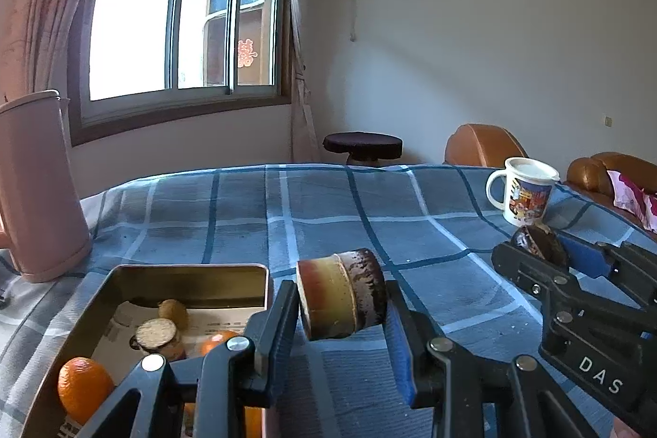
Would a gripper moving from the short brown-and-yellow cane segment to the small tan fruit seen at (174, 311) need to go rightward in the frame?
no
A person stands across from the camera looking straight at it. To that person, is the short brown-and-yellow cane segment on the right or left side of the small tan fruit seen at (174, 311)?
left
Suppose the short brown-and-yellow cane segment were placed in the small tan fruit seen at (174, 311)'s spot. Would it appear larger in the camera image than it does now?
no
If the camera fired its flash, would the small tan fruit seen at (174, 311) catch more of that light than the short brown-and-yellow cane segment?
no
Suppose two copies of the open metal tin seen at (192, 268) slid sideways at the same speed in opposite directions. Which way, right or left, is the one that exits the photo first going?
left
